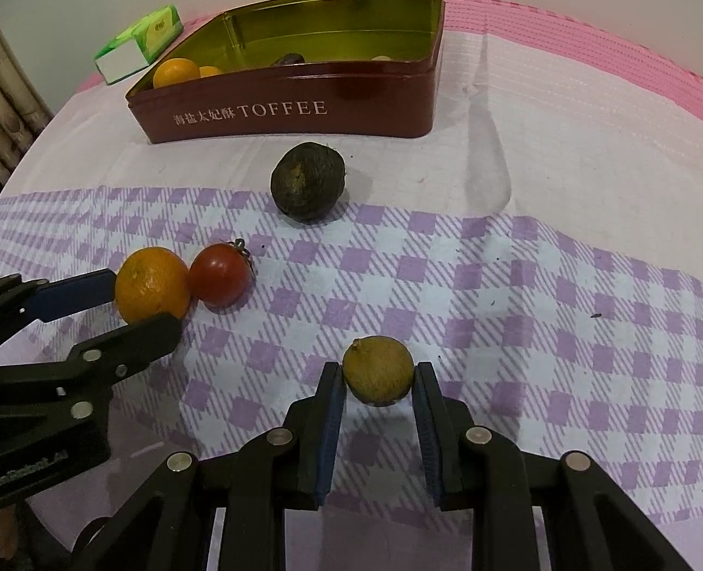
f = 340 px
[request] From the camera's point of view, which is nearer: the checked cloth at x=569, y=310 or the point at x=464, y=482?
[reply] point at x=464, y=482
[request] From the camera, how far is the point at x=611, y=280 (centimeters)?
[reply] 13.1
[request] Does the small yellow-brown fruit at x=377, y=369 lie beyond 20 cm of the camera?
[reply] no
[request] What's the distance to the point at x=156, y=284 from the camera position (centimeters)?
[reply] 13.2
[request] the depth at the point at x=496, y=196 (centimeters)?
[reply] 15.8
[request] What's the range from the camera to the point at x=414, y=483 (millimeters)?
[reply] 110
